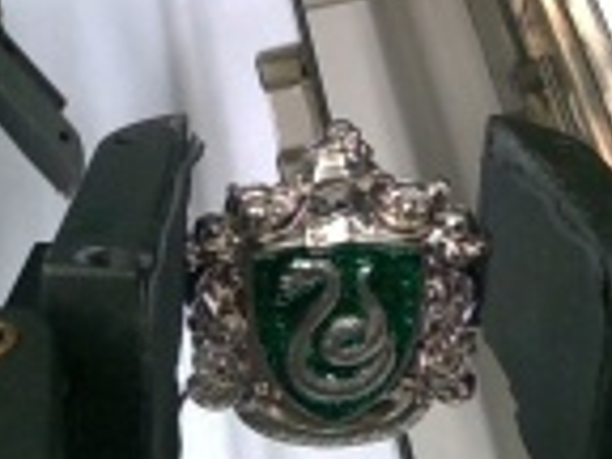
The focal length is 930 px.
In terms of distance from the camera, does point 452,308 exceed point 159,44?
Answer:
No
Looking at this photo, what's the depth of point 605,439?
Answer:
76 millimeters
Hey, which is nearer the camera, point 269,14 or point 138,427?
Answer:
Point 138,427
Distance of point 367,397 from the lens?
Answer:
94 millimeters
